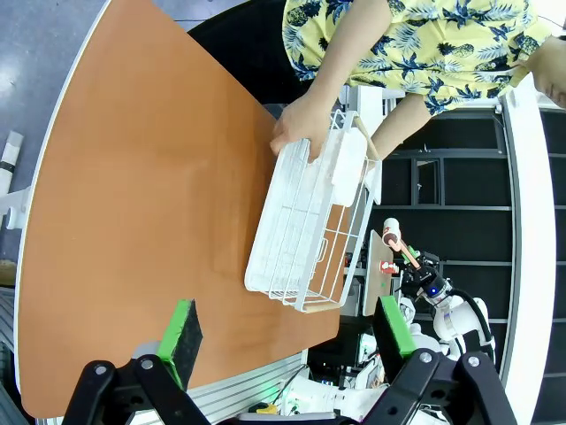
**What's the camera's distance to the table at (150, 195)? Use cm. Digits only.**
43.4

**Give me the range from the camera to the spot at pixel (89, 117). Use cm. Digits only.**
33.4

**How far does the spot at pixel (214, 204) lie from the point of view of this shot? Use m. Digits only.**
0.565

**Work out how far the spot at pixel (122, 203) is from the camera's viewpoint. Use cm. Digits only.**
38.9

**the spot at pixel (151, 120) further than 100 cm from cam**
No

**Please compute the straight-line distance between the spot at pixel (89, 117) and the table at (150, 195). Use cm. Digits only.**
14.5

